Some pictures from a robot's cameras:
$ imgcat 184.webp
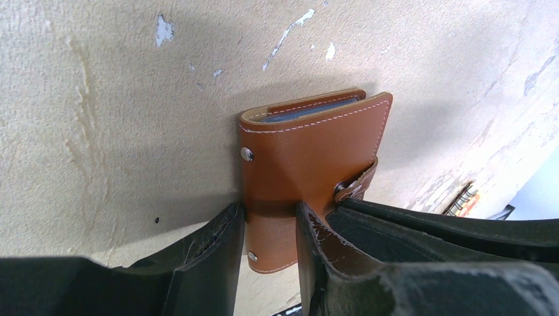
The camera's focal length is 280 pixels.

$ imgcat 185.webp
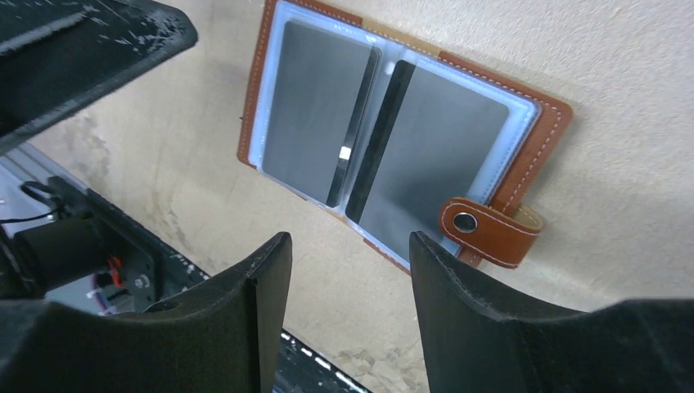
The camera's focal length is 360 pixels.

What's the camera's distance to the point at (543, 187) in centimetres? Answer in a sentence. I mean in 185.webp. The camera is separated from the point at (543, 187) by 14.9 centimetres.
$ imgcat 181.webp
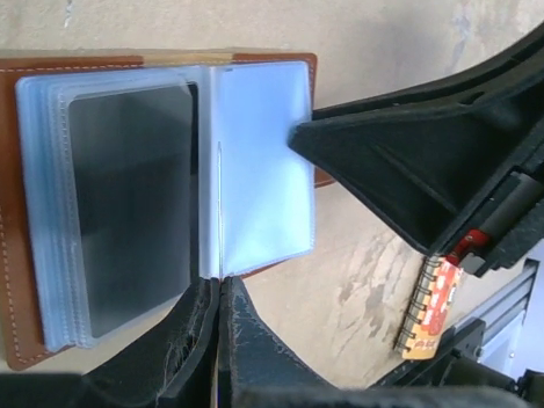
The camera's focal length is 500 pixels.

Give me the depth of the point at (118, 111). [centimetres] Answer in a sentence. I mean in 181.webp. Looking through the camera, the point at (118, 111) is about 16.0 centimetres away.
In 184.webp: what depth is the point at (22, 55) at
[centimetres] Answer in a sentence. From where the picture was taken, the point at (22, 55) is about 7.4 centimetres away.
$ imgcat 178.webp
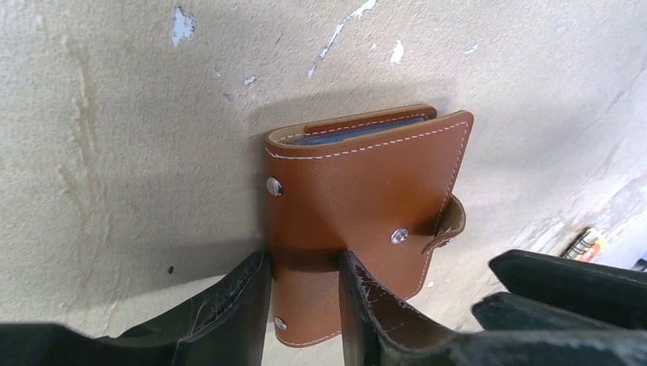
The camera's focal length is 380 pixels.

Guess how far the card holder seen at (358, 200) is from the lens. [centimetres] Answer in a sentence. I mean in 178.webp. The estimated depth of the card holder seen at (358, 200) from the camera is 13.2 centimetres.
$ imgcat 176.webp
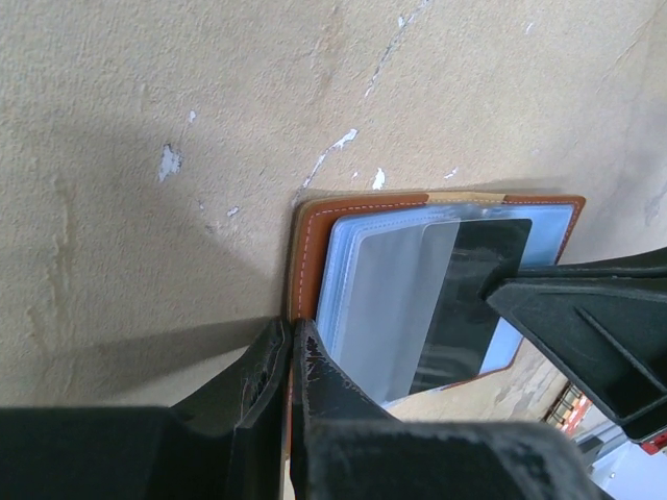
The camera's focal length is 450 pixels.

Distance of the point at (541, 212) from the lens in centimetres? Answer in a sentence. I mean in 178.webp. From where the picture was taken, the point at (541, 212) is about 27.0 centimetres away.
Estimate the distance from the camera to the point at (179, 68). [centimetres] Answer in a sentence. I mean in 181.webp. Along the camera's viewing axis, the point at (179, 68) is 18.3 centimetres out.
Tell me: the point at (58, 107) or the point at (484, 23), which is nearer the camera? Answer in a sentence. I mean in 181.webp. Weighing the point at (58, 107) against the point at (484, 23) for camera distance, the nearer is the point at (58, 107).
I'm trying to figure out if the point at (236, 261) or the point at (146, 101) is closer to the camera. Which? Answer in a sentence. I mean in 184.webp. When the point at (236, 261) and the point at (146, 101) are compared by distance to the camera, the closer is the point at (146, 101).
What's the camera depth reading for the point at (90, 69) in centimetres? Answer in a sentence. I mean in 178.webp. The scene depth at the point at (90, 69) is 8.7 centimetres.
